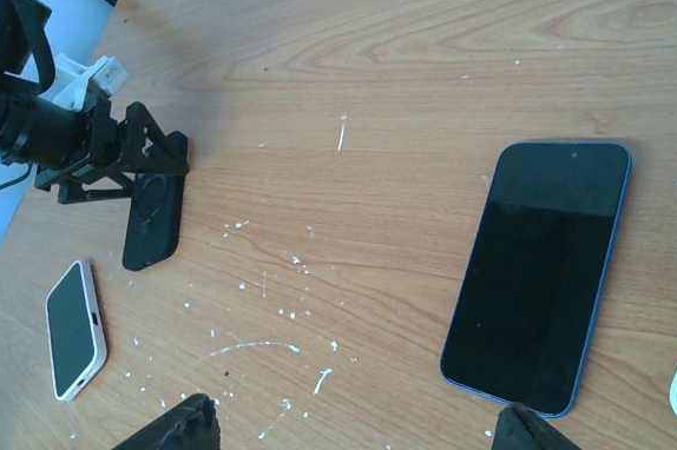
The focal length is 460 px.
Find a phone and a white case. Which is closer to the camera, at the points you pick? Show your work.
Phone: at (521, 329), depth ≈ 24.1 cm
White case: at (91, 303), depth ≈ 48.4 cm
Compare the depths: 24.1 < 48.4
Closer to the camera: phone
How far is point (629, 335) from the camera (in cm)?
21.9
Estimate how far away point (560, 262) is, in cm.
24.0
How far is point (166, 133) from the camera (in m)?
0.532
